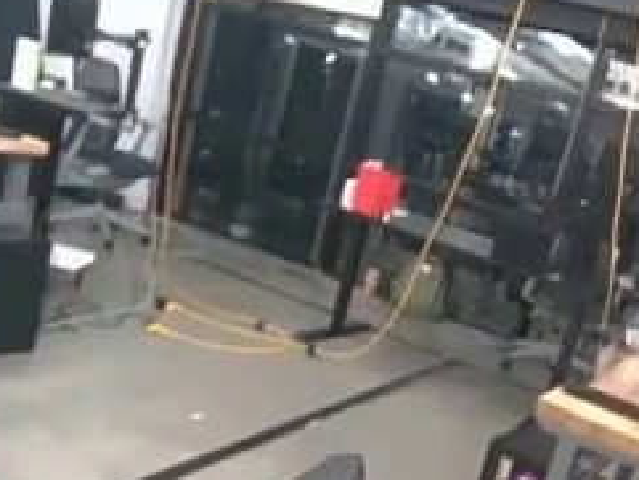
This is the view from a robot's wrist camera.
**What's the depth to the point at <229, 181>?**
5.75 m.

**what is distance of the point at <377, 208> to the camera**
4.78 m.

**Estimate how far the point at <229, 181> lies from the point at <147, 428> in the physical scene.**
2.62 m.

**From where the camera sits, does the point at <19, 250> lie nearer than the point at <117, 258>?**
Yep.

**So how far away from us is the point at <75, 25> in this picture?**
4.56 m.

